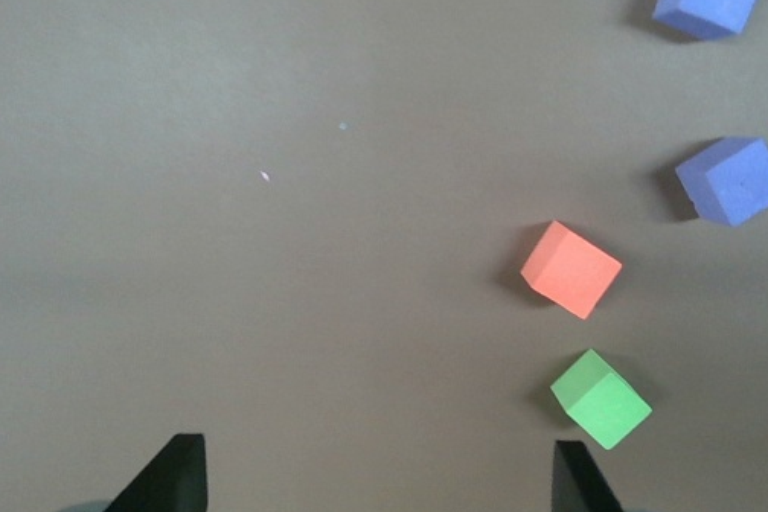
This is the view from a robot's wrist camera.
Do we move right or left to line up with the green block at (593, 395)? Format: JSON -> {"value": "right"}
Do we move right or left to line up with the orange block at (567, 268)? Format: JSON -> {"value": "right"}
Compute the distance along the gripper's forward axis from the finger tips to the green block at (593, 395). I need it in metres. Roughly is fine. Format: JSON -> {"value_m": 0.39}
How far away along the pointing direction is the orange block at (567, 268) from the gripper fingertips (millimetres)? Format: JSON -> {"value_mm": 373}
